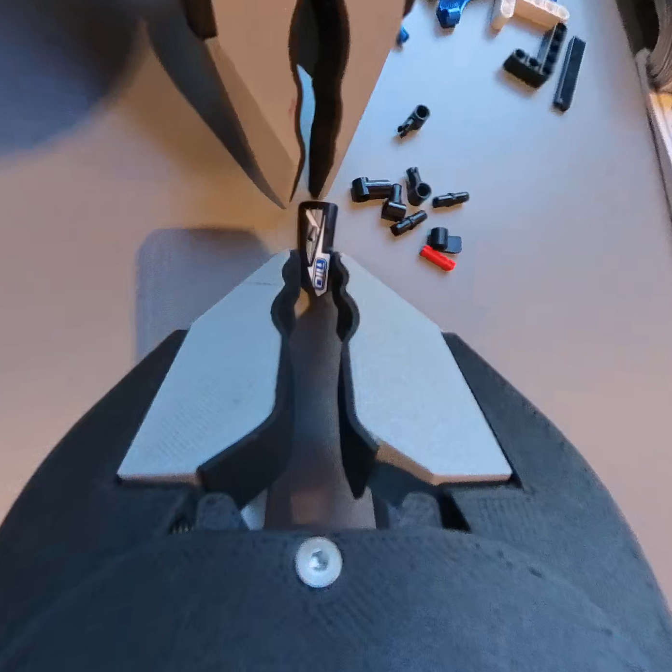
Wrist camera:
the table at pixel (3, 282) observed depth - 4.8 in
Euclidean distance pixel (383, 241) to pixel (37, 658) - 5.9 in
pixel (37, 658)/pixel (84, 116) farther from lens - pixel (84, 116)
straight-line distance the table at pixel (3, 282) to pixel (127, 305) - 1.6 in
